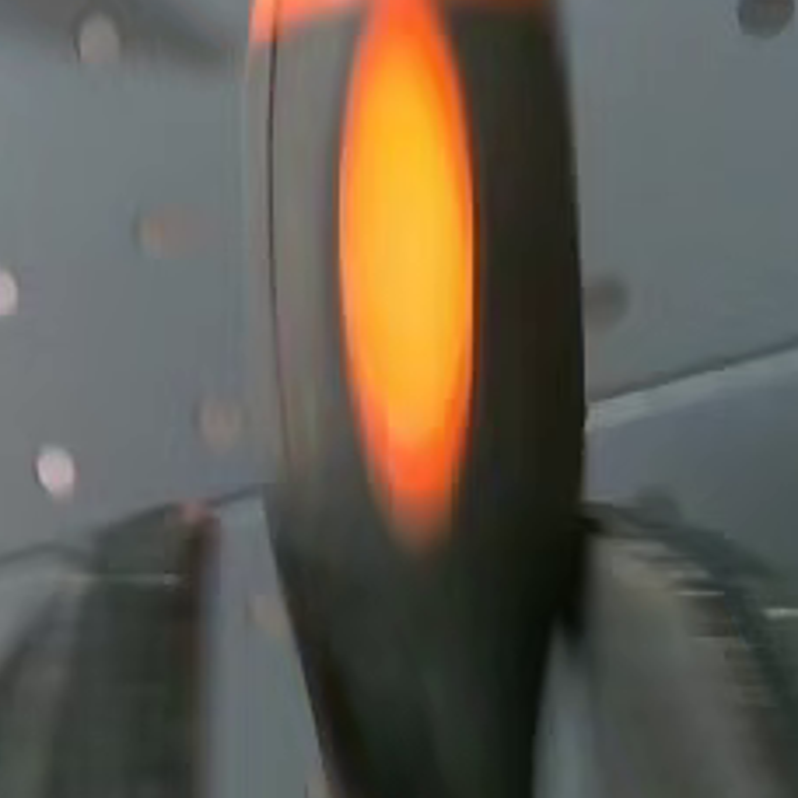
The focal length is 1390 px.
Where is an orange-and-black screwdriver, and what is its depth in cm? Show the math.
Position in the image: (411, 390)
Opposite edges: (275, 428), (583, 413)
Size in the image = sqrt((583 - 275)^2 + (428 - 413)^2) = 308 px
Physical size ≈ 2.2 cm
Distance from the camera = focal length * physical size / size in the image = 1390 * 2.2 / 308 = 9.9 cm
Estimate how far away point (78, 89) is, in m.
0.174
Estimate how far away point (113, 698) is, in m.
0.081
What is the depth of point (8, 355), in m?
0.185
